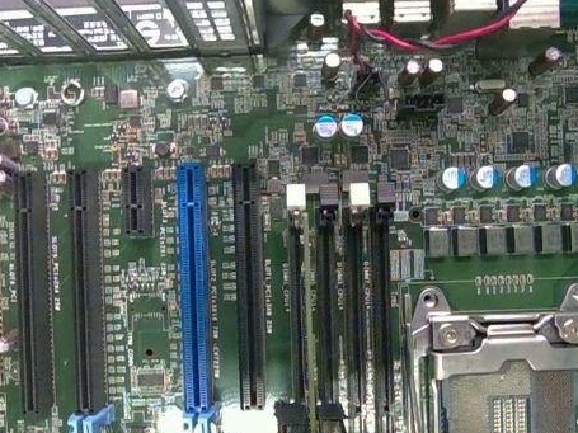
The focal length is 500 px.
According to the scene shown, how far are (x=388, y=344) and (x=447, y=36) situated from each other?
0.115 meters

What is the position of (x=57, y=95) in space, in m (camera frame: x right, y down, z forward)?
(-0.089, -0.046, 0.192)

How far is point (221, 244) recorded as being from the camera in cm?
18.9

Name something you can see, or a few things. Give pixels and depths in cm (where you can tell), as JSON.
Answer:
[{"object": "ram", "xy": [311, 356]}, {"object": "motherboard", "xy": [146, 344], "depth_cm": 18.8}, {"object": "CPU socket", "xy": [510, 405], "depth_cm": 18.3}]

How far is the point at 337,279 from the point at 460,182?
58 millimetres

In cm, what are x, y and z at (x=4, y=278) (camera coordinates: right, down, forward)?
(-10.9, 2.4, 18.8)

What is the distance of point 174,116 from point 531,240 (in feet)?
0.464

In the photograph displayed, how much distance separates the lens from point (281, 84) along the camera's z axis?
0.629 ft

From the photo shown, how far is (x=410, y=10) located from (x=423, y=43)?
1.3cm

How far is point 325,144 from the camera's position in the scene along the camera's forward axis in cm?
19.0

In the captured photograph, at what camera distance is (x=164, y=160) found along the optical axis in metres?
0.191

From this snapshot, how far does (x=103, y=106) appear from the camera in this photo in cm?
19.2

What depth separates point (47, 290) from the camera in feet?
0.617

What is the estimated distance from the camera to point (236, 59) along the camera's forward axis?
0.193m

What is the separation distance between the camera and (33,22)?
0.163 m
